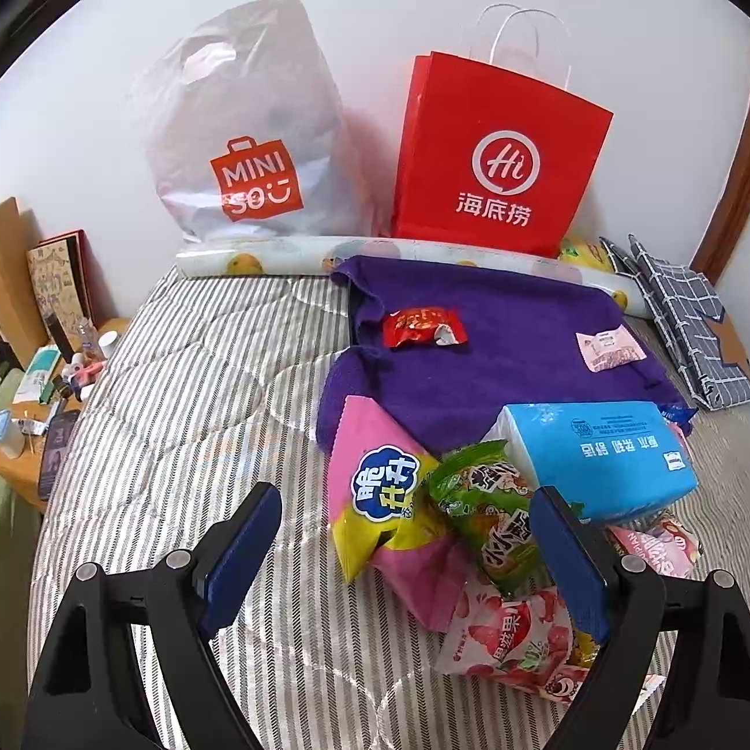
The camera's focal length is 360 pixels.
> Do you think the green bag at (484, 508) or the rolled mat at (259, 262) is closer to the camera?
It's the green bag.
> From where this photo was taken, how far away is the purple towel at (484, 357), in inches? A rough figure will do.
About 13in from the camera.
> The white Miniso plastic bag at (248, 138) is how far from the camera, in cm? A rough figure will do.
26cm, roughly.
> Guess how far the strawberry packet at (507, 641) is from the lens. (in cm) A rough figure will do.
About 14cm from the camera.
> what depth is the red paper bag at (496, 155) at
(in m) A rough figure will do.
Somewhere near 0.34m.
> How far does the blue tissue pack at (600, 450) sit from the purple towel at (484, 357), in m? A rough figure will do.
Straight line: 0.15m.
